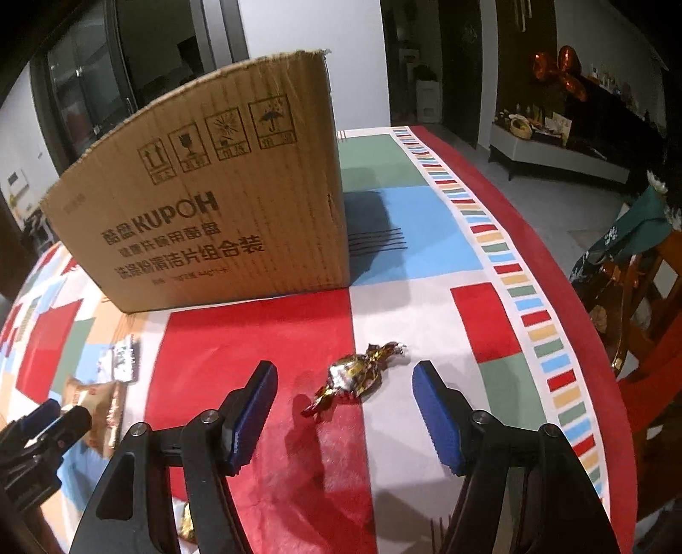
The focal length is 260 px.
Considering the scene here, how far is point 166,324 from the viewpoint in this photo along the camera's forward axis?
18.8 centimetres

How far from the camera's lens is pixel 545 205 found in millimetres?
1448

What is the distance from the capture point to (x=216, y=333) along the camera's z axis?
178mm

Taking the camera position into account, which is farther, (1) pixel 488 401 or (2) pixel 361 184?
(2) pixel 361 184

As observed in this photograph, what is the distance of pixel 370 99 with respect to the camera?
0.980 meters

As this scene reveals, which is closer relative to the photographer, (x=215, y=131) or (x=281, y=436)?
(x=215, y=131)

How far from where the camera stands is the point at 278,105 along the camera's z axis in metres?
0.087

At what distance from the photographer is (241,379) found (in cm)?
15.3

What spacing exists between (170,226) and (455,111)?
3.218 meters

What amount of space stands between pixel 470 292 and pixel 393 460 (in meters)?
0.123

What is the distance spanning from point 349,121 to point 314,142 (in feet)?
4.009

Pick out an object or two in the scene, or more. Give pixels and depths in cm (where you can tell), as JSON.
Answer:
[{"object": "biscuit packets", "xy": [98, 409]}, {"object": "box", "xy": [213, 200], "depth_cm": 12.0}, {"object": "gold foil-wrapped candy", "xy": [354, 375], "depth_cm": 13.2}]

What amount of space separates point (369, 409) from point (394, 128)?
1.609ft

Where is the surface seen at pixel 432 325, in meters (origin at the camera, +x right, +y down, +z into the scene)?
(0.056, 0.021, 0.163)

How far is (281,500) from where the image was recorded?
10.4 centimetres

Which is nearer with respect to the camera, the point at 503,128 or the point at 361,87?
the point at 361,87

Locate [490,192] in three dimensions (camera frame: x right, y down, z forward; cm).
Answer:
(16.4, -11.4, 24.8)

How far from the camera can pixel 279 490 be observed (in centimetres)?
10.8
